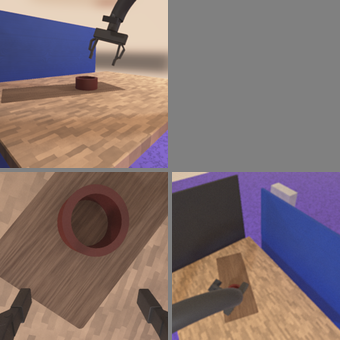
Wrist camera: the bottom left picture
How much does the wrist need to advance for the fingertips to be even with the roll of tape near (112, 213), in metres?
Around 0.13 metres to go.
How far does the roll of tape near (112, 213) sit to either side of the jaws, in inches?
Maybe 2 inches right.
